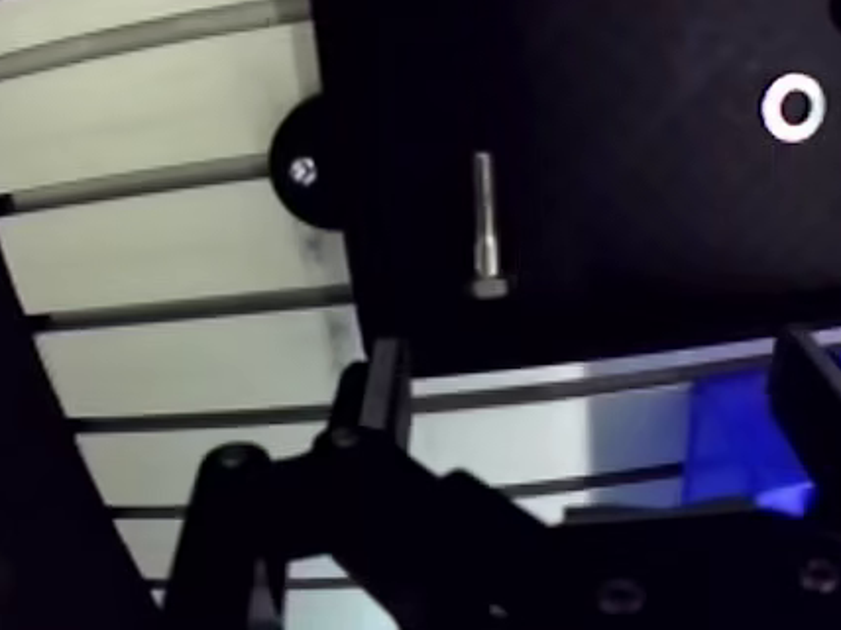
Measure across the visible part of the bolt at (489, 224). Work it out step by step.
True size ≈ 4.6 cm
Edge pixels: (489, 154), (489, 299)
Apparent size = 299 - 154 = 145 px
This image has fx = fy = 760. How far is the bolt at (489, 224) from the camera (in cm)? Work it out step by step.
Depth = focal length × true size / apparent size = 760 × 4.6 / 145 = 24.1 cm
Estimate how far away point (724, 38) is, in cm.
22.4
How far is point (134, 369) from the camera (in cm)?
27.2
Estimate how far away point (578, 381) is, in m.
0.29
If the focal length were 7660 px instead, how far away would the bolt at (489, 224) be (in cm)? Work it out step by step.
Depth = focal length × true size / apparent size = 7660 × 4.6 / 145 = 243.0 cm
